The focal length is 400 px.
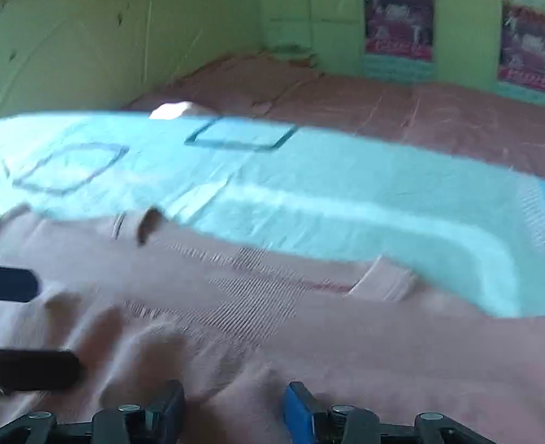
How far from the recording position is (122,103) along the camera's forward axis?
1308mm

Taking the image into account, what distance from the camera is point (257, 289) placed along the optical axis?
0.222 metres

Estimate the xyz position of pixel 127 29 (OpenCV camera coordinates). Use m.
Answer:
(-0.482, -0.698, 1.248)

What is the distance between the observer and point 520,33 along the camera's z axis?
1663mm

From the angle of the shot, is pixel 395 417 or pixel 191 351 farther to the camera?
pixel 191 351

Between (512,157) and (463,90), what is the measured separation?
2.217 feet

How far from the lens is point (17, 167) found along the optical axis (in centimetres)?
40.5

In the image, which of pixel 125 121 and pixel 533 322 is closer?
pixel 533 322

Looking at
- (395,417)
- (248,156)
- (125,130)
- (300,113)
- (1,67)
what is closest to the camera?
(395,417)

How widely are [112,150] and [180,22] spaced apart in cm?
135.7

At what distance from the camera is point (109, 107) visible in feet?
4.125

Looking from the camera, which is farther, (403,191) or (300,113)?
(300,113)

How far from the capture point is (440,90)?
1.421m

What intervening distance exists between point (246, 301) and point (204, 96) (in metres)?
1.296

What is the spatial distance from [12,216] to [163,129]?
0.202 metres

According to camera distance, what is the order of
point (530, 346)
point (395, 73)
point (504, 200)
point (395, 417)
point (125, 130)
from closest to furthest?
point (395, 417), point (530, 346), point (504, 200), point (125, 130), point (395, 73)

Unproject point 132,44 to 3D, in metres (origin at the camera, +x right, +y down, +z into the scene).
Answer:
(-0.474, -0.656, 1.294)

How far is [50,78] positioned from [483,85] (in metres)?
2.010

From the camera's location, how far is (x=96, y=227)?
0.277 m

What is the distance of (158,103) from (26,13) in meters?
0.564

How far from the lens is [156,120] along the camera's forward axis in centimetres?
48.0

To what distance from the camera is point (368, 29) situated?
6.639ft

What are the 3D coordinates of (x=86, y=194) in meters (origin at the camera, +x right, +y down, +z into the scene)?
(-0.164, -0.029, 0.334)
